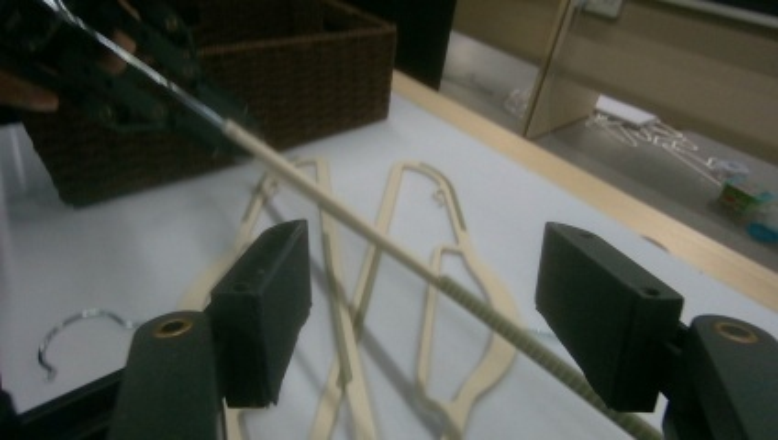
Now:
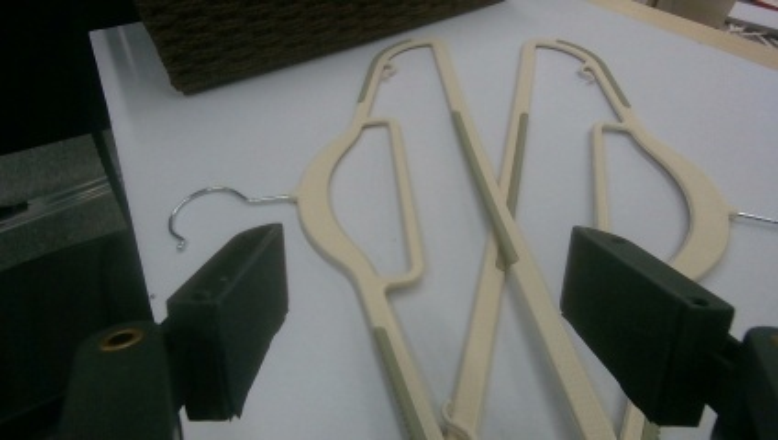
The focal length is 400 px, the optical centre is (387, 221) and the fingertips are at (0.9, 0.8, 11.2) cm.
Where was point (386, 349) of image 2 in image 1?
out of view
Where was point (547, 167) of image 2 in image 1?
[392, 288]
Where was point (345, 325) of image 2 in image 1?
out of view
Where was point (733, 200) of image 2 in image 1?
[527, 317]
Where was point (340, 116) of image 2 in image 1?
[223, 235]
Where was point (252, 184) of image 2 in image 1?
[129, 307]
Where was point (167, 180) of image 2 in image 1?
[43, 304]
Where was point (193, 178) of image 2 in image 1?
[70, 300]
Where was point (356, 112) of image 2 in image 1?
[239, 232]
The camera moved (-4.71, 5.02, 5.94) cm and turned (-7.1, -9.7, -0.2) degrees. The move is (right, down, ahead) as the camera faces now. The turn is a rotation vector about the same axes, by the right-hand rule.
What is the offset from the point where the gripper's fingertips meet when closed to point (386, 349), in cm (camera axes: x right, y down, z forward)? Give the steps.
In image 1: out of view, so can't triangulate
Depth by eye ≈ 18.5 cm
Right of the camera = (x - centre x) · depth / focal length = (386 - 387) · 18.5 / 400 = 0.0 cm
Down from the camera = (y - centre y) · depth / focal length = (349 - 221) · 18.5 / 400 = 5.9 cm
From the fingertips = (right, down, depth) - fingertips = (0.0, 5.9, 18.5) - (0.9, 0.8, 11.2) = (-0.9, 5.1, 7.3) cm
Would closing now pinch that exact spot? no
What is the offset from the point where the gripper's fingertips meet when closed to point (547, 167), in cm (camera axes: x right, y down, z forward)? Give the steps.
In image 1: (392, 288)
Lens distortion: small
With the camera's turn undone = (392, 288) rotated by (7.1, 9.7, 0.2) degrees = (460, 239)
Parallax in x = 460 - 547 = -87 px
Pixels from centre = 460 - 387 = 73 px
Depth = (focal length · move right - pixels from centre · move ahead) / parallax = (400 · (-4.71) - 73 · 5.94) / (-87) = (-1884 - 433.62) / (-87) = -2317.62 / (-87) = 26.6 cm
Right of the camera = (x - centre x) · depth / focal length = (547 - 387) · 26.6 / 400 = 10.6 cm
Down from the camera = (y - centre y) · depth / focal length = (167 - 221) · 26.6 / 400 = -3.6 cm
From the fingertips = (right, down, depth) - fingertips = (10.6, -3.6, 26.6) - (0.9, 0.8, 11.2) = (9.7, -4.4, 15.4) cm
Would closing now pinch that exact spot? no
